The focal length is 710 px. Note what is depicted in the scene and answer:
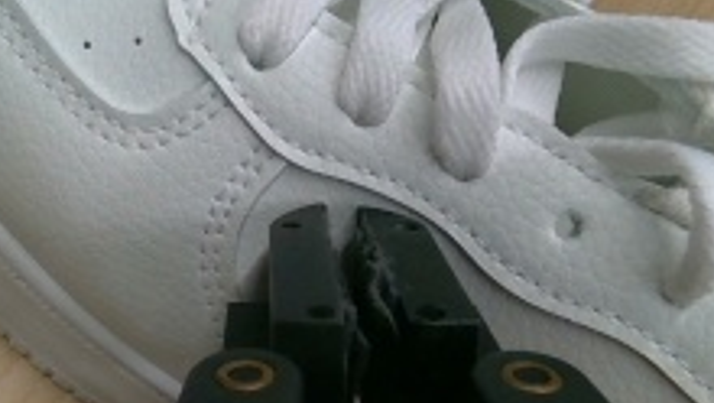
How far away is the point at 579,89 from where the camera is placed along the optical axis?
0.11 m

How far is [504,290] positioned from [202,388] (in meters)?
0.05

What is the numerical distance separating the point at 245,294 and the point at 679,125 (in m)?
0.07

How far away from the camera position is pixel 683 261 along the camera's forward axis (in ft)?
0.30

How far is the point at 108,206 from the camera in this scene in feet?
0.33

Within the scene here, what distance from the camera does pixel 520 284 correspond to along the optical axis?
97 millimetres

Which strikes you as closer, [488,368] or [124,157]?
[488,368]

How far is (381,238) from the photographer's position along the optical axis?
3.37 inches

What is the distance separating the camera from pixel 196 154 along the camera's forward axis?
0.10 meters

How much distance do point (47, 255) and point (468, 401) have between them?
71 mm

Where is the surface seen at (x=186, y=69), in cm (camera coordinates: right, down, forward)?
(-2.4, -1.9, 9.9)

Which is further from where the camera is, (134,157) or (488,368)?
(134,157)

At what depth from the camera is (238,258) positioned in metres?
0.10

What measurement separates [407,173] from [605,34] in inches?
1.28

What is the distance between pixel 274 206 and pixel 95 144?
0.092 ft

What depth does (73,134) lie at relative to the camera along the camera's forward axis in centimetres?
9.9

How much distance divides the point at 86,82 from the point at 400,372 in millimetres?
61

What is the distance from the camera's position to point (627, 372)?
0.316ft

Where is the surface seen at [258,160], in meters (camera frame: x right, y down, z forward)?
(-0.014, -0.006, 0.100)

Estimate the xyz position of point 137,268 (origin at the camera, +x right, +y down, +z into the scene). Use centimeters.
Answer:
(-3.3, 1.0, 10.3)

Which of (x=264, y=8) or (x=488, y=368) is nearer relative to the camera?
(x=488, y=368)
